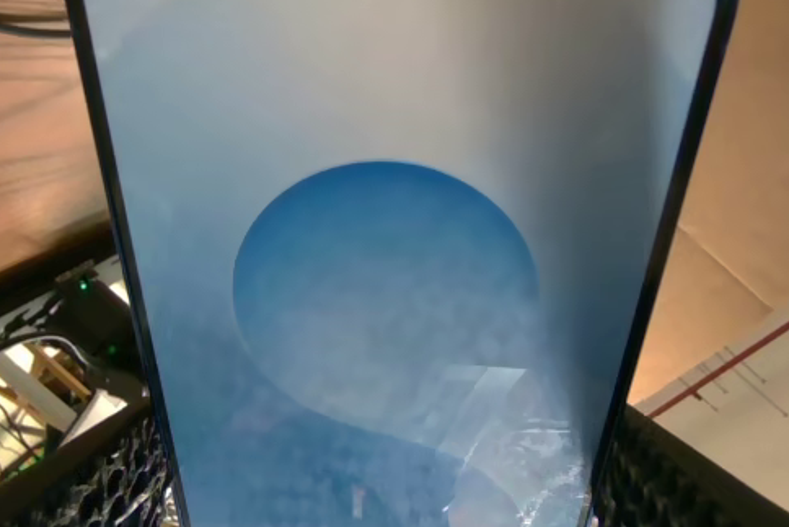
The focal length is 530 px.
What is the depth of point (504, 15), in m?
0.063
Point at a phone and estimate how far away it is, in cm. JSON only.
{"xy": [400, 118], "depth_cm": 6.9}
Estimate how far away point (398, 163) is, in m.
0.071
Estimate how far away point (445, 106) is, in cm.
6.8
